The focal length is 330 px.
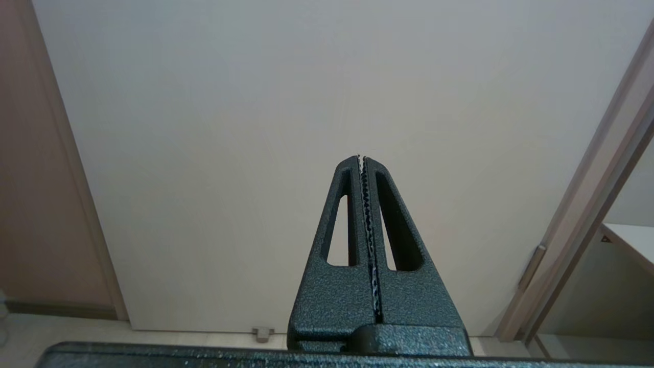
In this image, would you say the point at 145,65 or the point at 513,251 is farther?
the point at 513,251

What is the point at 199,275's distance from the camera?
0.737 metres

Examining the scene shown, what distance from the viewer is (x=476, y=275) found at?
767 mm

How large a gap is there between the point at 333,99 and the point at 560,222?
0.544 metres

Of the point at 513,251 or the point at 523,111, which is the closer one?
the point at 523,111

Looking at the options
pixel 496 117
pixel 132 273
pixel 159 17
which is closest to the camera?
pixel 159 17

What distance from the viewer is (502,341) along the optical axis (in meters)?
0.877

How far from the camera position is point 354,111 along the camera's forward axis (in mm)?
566

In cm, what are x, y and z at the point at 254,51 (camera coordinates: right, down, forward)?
(-11.4, -20.8, 51.6)

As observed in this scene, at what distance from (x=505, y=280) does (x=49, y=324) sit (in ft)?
3.661

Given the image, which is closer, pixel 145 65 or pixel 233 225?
pixel 145 65

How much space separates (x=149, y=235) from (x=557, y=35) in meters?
0.824

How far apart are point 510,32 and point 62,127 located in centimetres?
77.7

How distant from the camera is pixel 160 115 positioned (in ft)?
1.839

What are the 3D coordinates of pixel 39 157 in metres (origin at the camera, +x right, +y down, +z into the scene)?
(-0.550, -0.052, 0.627)

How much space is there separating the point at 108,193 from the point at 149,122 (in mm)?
180

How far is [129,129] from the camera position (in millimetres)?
570

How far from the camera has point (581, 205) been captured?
66.2 centimetres

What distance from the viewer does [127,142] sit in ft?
1.907

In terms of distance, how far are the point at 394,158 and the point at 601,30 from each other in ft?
1.236

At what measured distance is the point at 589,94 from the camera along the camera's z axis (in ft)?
1.848

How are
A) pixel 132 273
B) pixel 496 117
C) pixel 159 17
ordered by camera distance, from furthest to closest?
pixel 132 273 > pixel 496 117 > pixel 159 17

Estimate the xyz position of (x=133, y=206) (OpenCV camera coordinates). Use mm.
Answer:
(-381, 42, 645)
